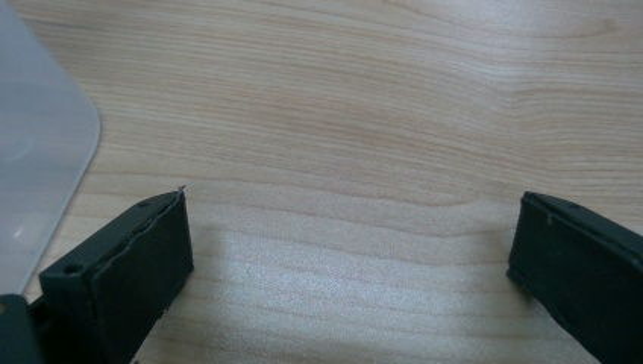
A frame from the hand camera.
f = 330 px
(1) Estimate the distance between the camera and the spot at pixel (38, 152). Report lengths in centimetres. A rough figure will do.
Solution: 9
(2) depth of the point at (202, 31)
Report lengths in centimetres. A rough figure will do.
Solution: 14
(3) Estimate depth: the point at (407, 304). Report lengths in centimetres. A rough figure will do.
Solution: 9
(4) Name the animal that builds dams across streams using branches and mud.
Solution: The beaver
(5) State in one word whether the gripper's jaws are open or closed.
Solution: Open
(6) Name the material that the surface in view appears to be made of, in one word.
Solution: Wood
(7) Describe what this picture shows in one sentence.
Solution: Two dark gripper fingers are spread apart over a light wood-grain surface, with part of a translucent plastic item at the left edge.
